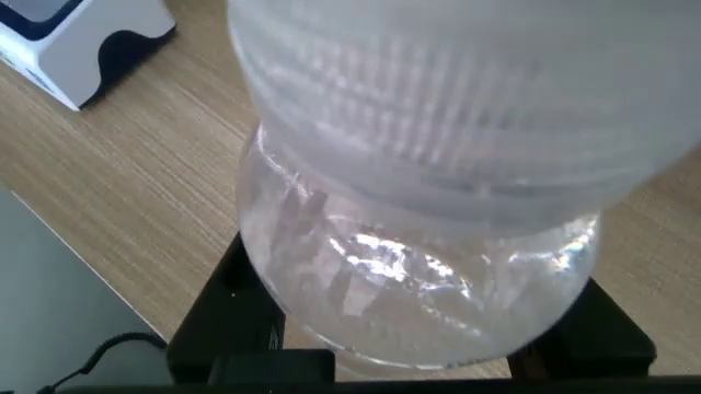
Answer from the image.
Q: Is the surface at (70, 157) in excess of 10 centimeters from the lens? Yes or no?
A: Yes
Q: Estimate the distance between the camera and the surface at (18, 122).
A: 28 centimeters
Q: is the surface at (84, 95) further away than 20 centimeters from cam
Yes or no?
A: Yes
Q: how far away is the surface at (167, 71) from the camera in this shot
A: 30 centimeters
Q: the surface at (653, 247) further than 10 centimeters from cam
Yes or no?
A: Yes
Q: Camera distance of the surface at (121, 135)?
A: 27 centimeters
